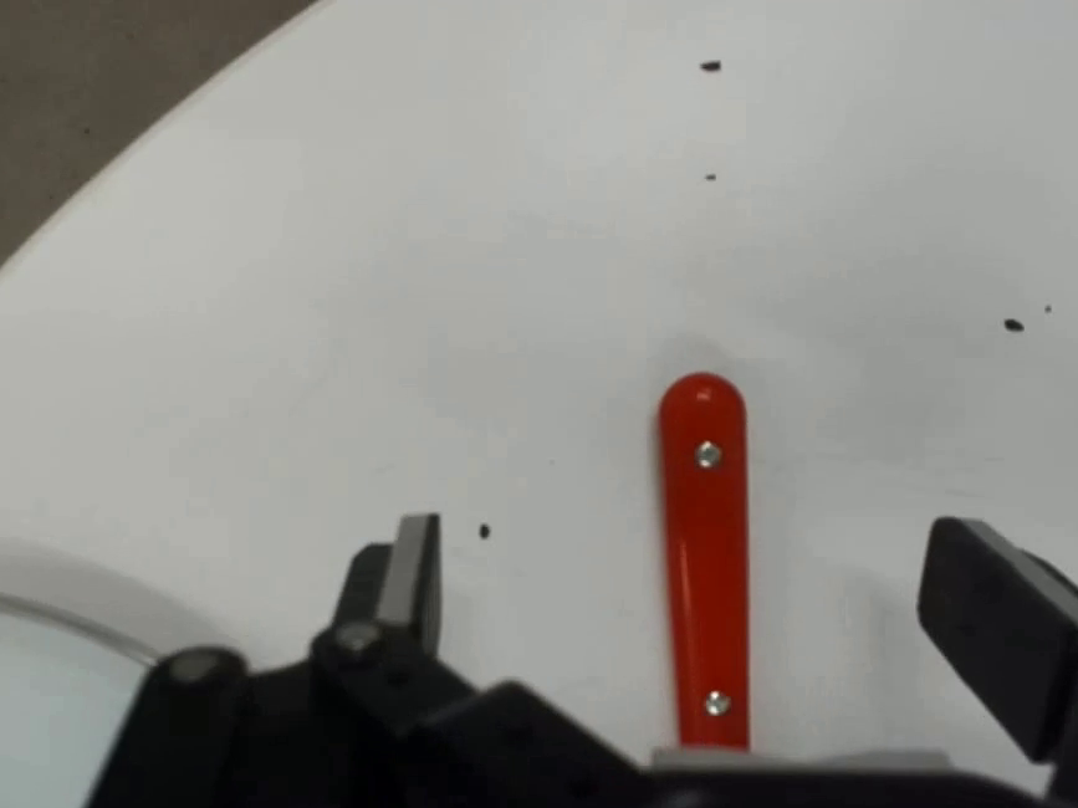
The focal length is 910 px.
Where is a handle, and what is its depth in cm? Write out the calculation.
Pixel: (703, 405)
Opposite edges: (668, 563), (747, 559)
Size in the image = √((747 - 668)² + (563 - 559)²) = 79 px
Physical size ≈ 1.7 cm
Depth = focal length × physical size / size in the image = 910 × 1.7 / 79 = 19.6 cm
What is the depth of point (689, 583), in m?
0.193
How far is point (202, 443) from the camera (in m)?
0.206
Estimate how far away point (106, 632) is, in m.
0.208
